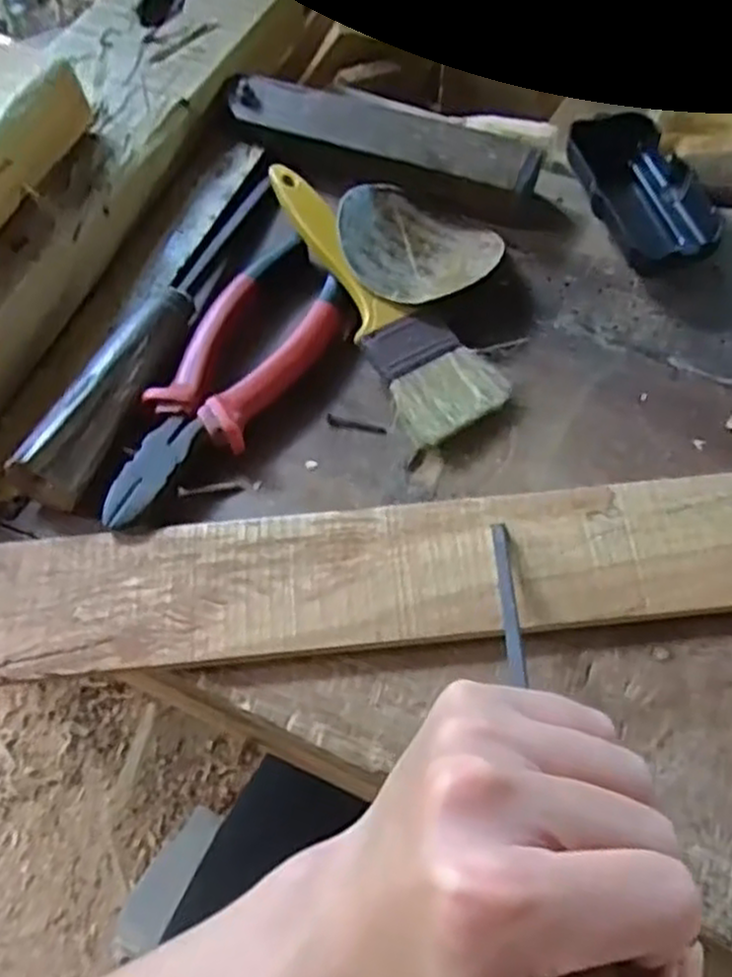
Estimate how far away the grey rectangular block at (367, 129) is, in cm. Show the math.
Edges: (230, 90), (539, 169)
Real size ≈ 18.3 cm
Size in the image = √((539 − 230)² + (169 − 90)²) = 319 px
Focal length ≈ 780 px
Depth = focal length × real size ÷ size in the image = 780 × 18.3 ÷ 319 = 44.7 cm
